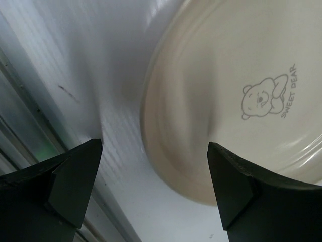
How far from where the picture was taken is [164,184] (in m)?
0.186

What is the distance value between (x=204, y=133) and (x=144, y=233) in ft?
0.470

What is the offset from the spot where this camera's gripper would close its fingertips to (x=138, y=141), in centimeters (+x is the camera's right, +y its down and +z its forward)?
(-1.1, -0.2, 0.7)

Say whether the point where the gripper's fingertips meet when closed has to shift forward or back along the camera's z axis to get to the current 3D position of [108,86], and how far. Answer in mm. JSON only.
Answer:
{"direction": "back", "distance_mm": 19}

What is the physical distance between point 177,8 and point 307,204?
0.110m

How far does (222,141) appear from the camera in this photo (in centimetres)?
16.6

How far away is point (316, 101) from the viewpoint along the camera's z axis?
16.1 cm

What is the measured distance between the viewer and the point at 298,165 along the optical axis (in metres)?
0.201

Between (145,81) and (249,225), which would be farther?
(145,81)

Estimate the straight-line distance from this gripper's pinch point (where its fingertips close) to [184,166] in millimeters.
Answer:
41

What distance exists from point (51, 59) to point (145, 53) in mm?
56

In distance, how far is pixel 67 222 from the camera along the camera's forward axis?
0.099 metres

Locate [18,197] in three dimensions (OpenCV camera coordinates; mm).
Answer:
(-48, 25, 66)

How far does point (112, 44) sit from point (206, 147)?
0.107 meters

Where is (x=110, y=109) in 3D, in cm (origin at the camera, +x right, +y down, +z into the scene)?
(-3.6, -0.9, 13.9)

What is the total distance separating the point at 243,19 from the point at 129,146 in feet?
0.388

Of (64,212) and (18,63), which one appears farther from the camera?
(18,63)

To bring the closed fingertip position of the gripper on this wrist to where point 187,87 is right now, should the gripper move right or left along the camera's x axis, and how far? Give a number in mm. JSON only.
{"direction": "right", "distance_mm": 24}

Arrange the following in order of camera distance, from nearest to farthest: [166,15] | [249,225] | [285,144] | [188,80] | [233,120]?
[249,225], [166,15], [188,80], [233,120], [285,144]

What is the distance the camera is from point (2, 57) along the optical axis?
11.6 cm

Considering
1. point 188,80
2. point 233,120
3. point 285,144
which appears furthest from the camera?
point 285,144

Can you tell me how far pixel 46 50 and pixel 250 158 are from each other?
18.0 centimetres

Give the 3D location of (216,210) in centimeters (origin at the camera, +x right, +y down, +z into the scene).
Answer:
(6.2, 9.8, 22.0)

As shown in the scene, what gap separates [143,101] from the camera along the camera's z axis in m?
0.133

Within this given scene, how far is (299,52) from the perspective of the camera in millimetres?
136

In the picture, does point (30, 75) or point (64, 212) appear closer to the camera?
point (64, 212)

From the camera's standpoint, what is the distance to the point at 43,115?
13.7 cm
